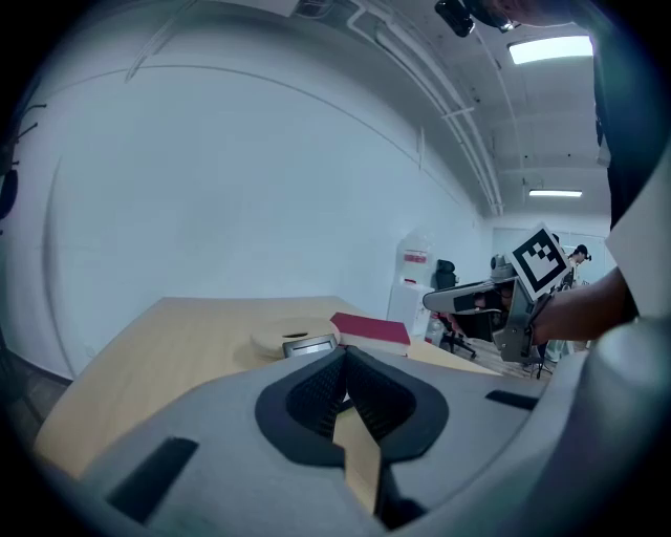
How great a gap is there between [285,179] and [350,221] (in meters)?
0.500

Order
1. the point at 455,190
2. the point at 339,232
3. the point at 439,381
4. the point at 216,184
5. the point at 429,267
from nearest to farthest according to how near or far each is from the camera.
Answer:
the point at 439,381
the point at 216,184
the point at 339,232
the point at 429,267
the point at 455,190

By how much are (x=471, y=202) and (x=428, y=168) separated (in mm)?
1823

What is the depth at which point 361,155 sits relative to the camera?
1043mm

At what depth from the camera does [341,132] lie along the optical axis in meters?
0.929

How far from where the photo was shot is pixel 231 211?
2.237ft

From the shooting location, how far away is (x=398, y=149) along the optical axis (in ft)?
4.113

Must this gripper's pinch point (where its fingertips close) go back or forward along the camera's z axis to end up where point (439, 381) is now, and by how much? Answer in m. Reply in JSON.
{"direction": "back", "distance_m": 0.049}

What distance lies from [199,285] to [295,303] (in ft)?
1.659

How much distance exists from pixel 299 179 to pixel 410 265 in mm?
1091

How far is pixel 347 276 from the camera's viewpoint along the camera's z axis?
111.5 cm

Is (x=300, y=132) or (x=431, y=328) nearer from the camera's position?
(x=300, y=132)

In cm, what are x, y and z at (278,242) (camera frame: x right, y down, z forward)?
(-33.5, -14.2, 83.9)

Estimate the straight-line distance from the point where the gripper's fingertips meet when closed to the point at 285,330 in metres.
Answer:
0.321

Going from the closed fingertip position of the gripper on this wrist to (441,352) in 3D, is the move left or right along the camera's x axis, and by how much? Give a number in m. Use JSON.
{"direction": "right", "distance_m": 0.343}

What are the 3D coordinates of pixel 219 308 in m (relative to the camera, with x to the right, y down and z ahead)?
(-0.522, 0.178, 0.587)

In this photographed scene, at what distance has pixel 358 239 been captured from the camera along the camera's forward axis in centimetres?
112.4

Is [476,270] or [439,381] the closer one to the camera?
[439,381]

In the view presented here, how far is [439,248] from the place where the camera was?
181.3cm

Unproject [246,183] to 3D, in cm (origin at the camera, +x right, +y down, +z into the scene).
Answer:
(-47.7, -44.4, 69.7)

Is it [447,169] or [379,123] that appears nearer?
[379,123]

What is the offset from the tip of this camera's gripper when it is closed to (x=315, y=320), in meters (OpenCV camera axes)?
(-0.076, 0.096, 0.328)

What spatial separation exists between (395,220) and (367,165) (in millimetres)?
525

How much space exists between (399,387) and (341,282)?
103.3cm

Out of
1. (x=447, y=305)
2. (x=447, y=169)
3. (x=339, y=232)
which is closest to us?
(x=447, y=305)

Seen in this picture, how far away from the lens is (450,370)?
6.6 centimetres

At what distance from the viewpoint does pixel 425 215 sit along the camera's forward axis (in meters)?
1.565
